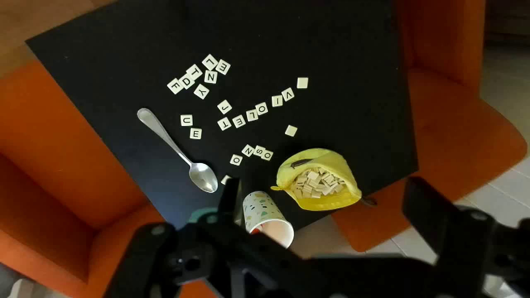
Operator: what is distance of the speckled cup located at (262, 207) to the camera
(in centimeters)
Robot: 55.7
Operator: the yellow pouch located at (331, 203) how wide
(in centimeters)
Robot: 12.7
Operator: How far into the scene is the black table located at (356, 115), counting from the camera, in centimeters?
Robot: 60.3
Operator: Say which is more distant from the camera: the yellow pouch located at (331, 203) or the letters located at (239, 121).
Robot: yellow pouch
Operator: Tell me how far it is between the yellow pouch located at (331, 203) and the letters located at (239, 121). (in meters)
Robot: 0.259
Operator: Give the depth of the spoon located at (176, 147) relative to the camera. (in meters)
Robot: 0.535
